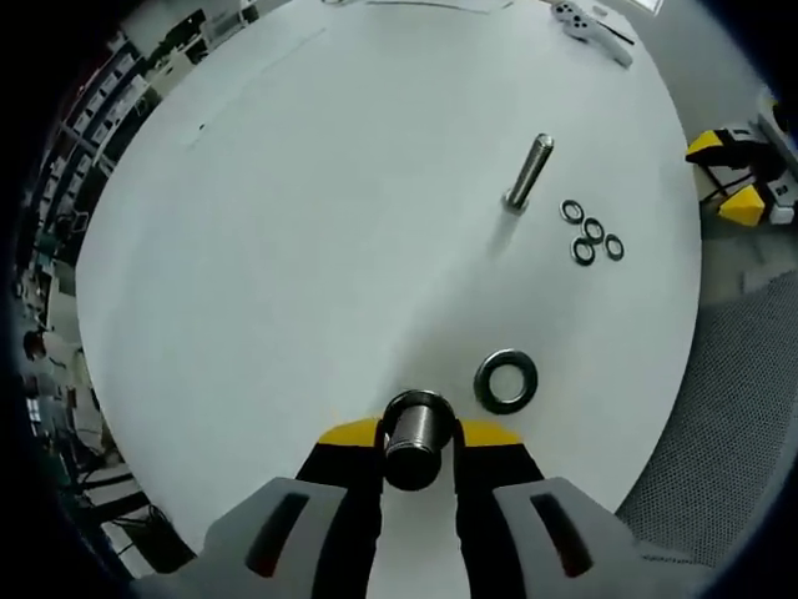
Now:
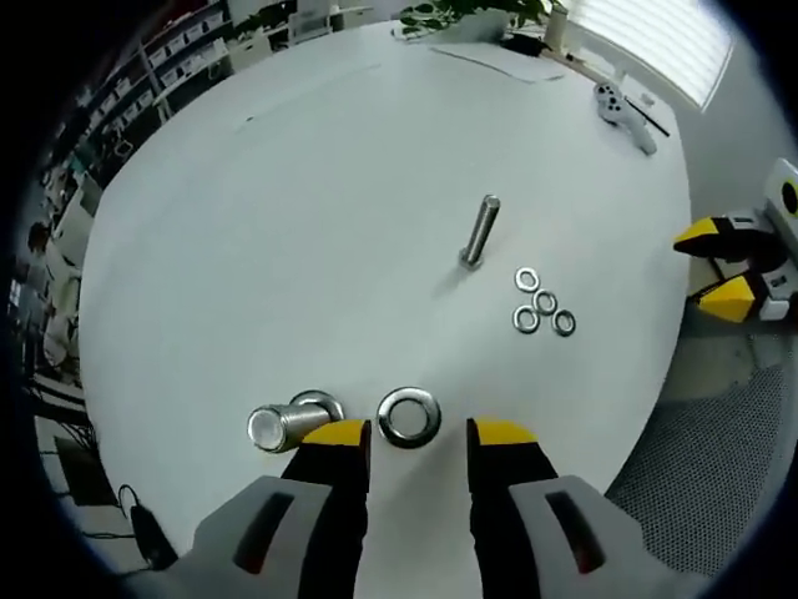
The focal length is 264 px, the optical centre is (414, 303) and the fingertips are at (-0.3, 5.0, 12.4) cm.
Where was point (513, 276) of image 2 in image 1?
[558, 210]
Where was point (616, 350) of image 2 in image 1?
[659, 265]
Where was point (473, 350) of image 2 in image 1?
[546, 293]
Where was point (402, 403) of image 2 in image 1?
[496, 368]
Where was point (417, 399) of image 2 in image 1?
[510, 360]
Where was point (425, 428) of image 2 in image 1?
[523, 389]
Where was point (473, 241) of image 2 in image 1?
[520, 183]
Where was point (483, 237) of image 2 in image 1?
[532, 178]
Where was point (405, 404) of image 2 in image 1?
[500, 369]
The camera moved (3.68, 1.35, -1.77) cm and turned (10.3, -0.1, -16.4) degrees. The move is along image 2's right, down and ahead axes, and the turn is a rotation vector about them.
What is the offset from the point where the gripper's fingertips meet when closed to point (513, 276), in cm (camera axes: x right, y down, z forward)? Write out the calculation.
Match in image 1: (558, 210)
Lens distortion: too large to triangulate
Depth by eye ≈ 17.3 cm
Right of the camera ≈ 6.8 cm
Down from the camera ≈ -1.9 cm
From the fingertips = (right, down, depth) - fingertips = (6.8, -1.9, 17.3) - (-0.3, 5.0, 12.4) = (7.1, -6.9, 4.9) cm
Between the fingers? no
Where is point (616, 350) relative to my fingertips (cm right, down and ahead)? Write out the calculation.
Match in image 1: (659, 265)
Lens distortion: too large to triangulate
Depth by eye ≈ 15.3 cm
Right of the camera ≈ 15.2 cm
Down from the camera ≈ 3.5 cm
From the fingertips = (right, down, depth) - fingertips = (15.2, 3.5, 15.3) - (-0.3, 5.0, 12.4) = (15.5, -1.5, 2.9) cm
Between the fingers? no
